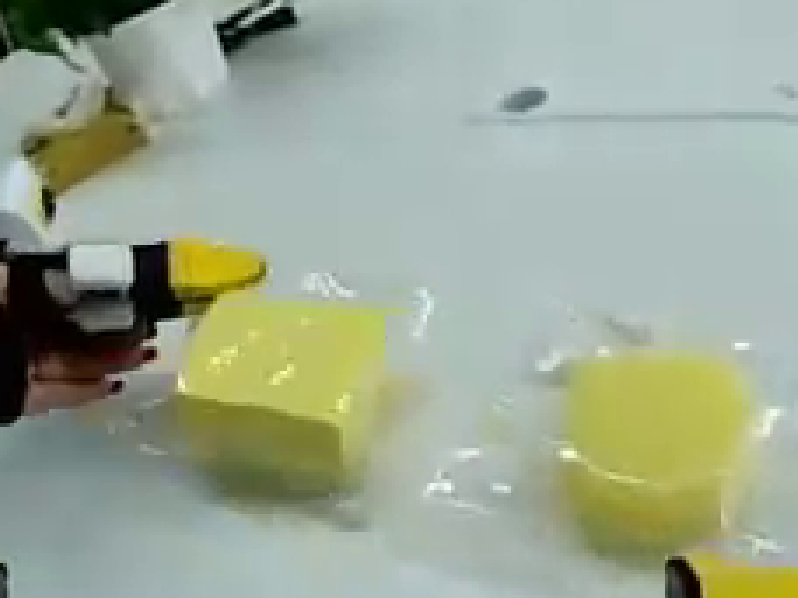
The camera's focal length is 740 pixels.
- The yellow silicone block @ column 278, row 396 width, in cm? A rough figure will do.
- Maybe 9 centimeters.
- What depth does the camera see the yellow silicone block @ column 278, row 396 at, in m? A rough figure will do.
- That's 0.31 meters.
